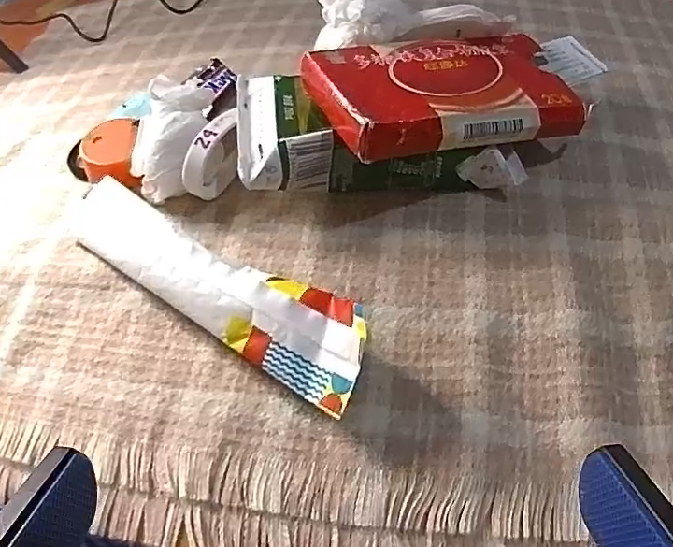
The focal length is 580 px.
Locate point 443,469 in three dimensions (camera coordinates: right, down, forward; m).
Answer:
(0.040, 0.074, 0.205)

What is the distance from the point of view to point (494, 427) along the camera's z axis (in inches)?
8.32

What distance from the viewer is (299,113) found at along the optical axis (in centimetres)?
28.3

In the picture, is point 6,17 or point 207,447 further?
point 6,17

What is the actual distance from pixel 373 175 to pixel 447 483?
0.16 m

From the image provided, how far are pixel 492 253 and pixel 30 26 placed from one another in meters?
0.64

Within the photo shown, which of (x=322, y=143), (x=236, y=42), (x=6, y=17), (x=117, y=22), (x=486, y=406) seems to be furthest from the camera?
(x=6, y=17)

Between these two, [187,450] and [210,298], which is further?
[210,298]

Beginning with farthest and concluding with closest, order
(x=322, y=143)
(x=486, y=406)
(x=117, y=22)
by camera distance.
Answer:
1. (x=117, y=22)
2. (x=322, y=143)
3. (x=486, y=406)

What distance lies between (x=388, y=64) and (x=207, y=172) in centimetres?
10.7

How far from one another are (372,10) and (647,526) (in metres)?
0.28

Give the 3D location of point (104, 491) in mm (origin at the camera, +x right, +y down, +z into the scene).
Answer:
(-97, 90, 213)

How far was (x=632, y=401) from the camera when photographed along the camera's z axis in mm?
209

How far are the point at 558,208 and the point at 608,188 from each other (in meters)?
0.04

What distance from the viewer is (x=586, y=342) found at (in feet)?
0.74

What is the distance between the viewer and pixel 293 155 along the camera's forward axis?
265 mm

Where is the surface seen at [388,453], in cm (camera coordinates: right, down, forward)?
(2.0, 6.9, 21.3)

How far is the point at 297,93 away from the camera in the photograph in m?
0.30

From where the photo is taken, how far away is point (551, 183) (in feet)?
0.95

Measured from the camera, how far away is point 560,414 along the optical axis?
0.21 m

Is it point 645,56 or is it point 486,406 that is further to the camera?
point 645,56

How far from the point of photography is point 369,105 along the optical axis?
246mm

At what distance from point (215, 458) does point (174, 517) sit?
1.16 inches
